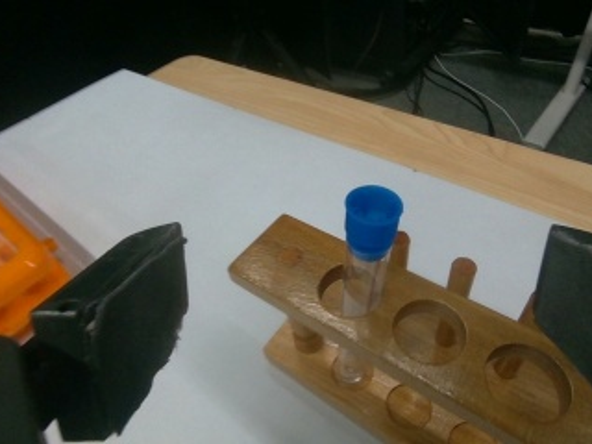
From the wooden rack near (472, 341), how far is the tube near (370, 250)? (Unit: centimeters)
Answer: 4 cm
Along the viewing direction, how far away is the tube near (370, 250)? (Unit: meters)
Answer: 0.12 m
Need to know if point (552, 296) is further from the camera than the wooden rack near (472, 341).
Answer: no
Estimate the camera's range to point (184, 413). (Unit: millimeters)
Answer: 206 mm
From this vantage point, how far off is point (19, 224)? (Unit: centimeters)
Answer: 25 cm
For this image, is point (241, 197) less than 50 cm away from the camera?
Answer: yes
